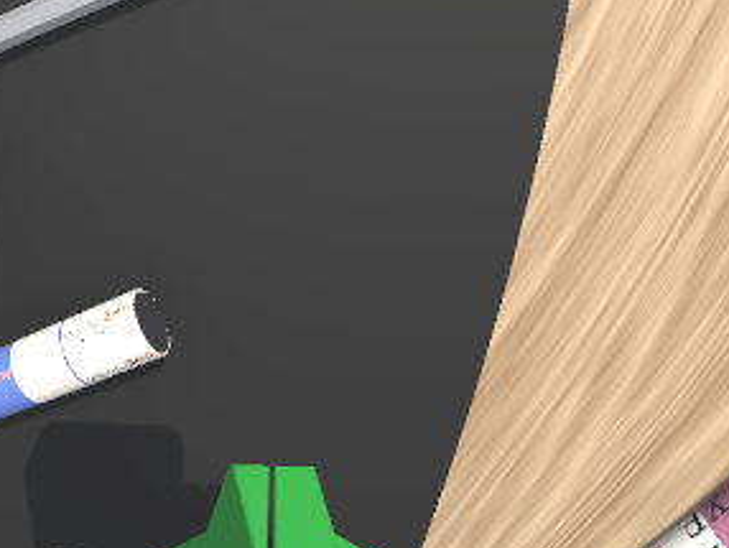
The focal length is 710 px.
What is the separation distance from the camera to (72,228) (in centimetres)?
13.0

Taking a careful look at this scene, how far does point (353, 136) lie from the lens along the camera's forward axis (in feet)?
0.42

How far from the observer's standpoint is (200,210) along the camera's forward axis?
5.17 inches

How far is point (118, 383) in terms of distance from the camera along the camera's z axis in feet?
0.48

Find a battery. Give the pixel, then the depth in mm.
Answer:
(59, 360), 127 mm

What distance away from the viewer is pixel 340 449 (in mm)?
159

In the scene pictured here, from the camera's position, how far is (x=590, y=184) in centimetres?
13.7

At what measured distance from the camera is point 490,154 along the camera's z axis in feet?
0.43
